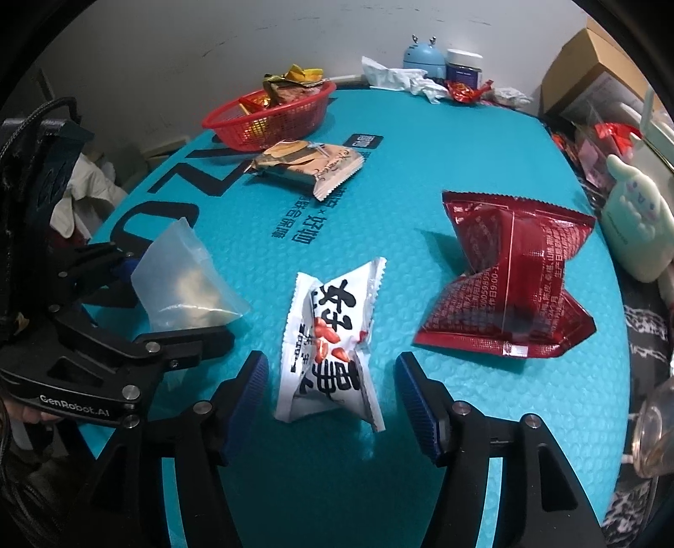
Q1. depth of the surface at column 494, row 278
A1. 4 in.

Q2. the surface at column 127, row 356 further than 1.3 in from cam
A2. Yes.

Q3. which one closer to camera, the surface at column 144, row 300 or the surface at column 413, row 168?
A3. The surface at column 144, row 300.

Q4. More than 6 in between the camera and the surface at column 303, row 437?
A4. No.

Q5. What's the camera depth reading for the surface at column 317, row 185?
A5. 7 in.

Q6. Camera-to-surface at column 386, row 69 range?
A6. 13 in.

